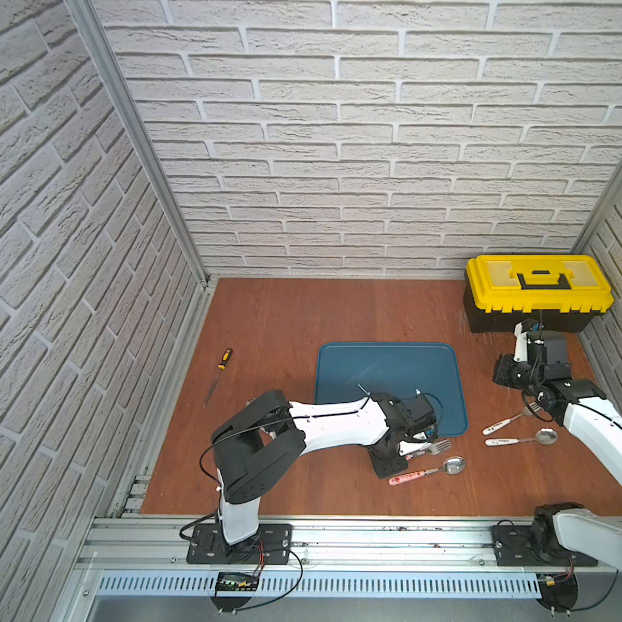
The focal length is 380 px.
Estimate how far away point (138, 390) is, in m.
0.926
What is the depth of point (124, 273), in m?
0.860
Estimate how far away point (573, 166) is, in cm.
96.7
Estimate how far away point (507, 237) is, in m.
1.144
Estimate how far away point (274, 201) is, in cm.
105.1
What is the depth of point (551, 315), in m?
1.005
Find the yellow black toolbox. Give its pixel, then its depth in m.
(502, 292), 0.972 m
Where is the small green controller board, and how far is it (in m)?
(226, 580), 0.737 m
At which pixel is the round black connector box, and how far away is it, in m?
(563, 589), 0.722 m
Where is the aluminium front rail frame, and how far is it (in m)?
(339, 570), 0.734 m
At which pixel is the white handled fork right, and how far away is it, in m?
(487, 430), 0.902 m
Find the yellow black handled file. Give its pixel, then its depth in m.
(226, 357), 1.031 m
